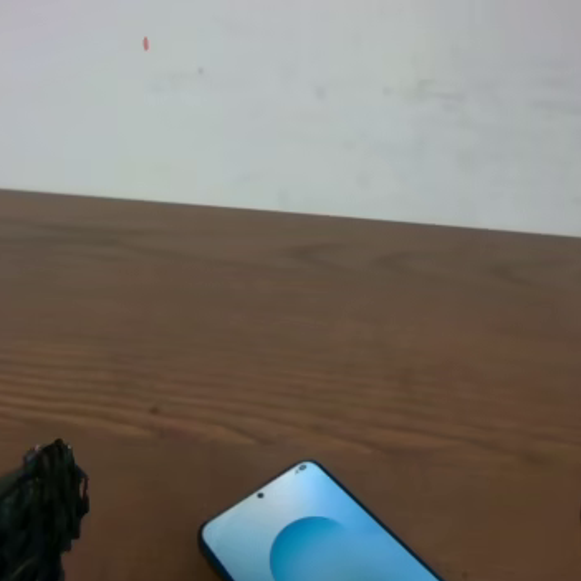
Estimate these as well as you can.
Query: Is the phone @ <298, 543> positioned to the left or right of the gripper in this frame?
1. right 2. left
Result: 2
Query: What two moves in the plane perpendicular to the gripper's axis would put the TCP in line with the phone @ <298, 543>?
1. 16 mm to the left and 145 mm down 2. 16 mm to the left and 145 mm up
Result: 1
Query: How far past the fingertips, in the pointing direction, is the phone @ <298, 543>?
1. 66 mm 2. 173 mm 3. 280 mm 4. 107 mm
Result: 4
